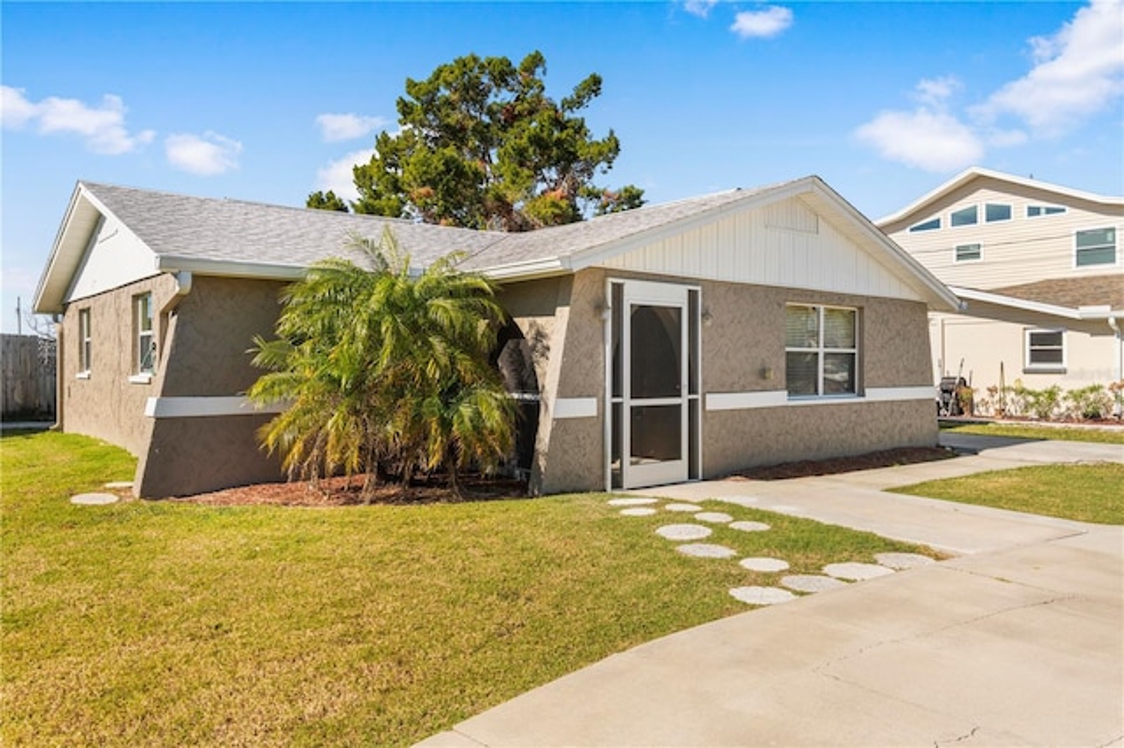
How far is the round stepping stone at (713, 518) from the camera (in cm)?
744.1
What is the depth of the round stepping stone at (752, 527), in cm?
705.9
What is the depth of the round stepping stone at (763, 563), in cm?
584.8
